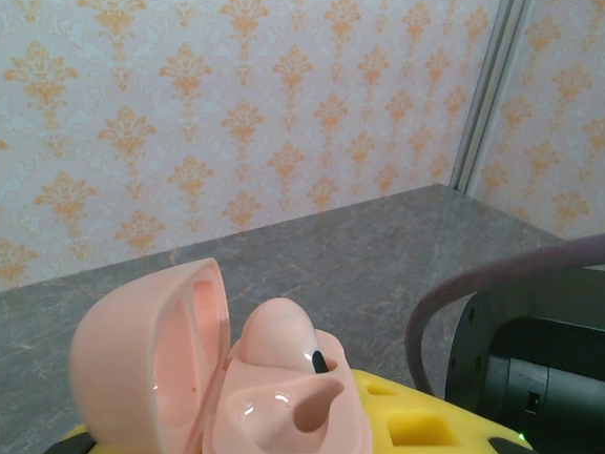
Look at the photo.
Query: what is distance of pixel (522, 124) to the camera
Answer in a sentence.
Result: In this image, the depth of pixel (522, 124) is roughly 74.2 centimetres.
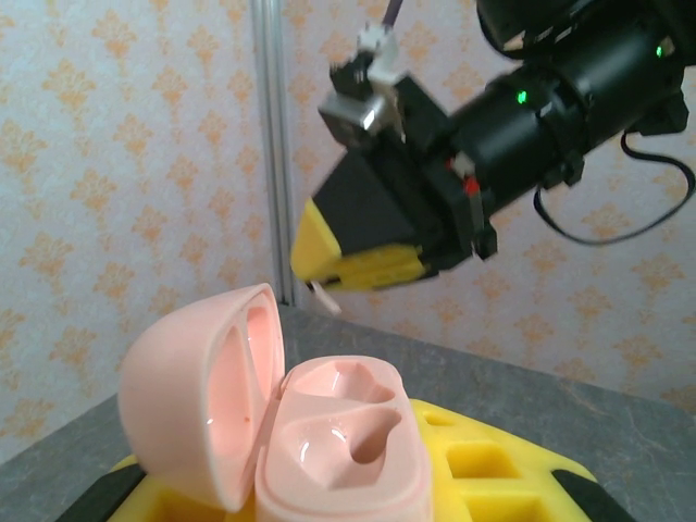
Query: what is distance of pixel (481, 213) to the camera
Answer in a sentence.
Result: In this image, the depth of pixel (481, 213) is roughly 19.4 centimetres.
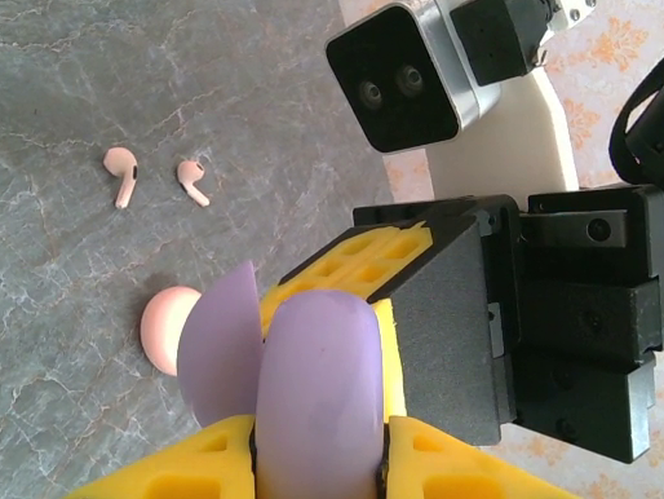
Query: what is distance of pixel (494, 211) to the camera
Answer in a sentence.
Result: In this image, the depth of pixel (494, 211) is roughly 13.8 centimetres.
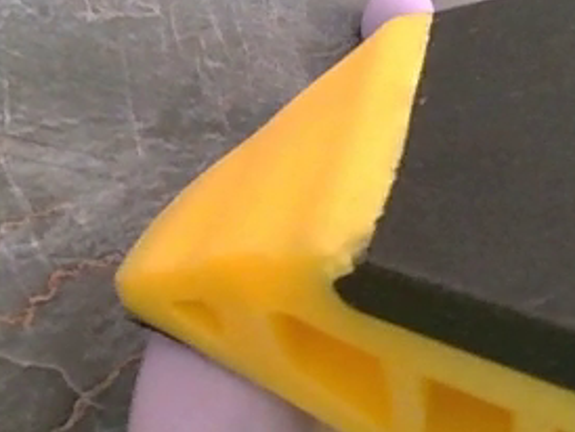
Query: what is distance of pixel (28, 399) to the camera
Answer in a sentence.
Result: In this image, the depth of pixel (28, 399) is roughly 10.1 centimetres.
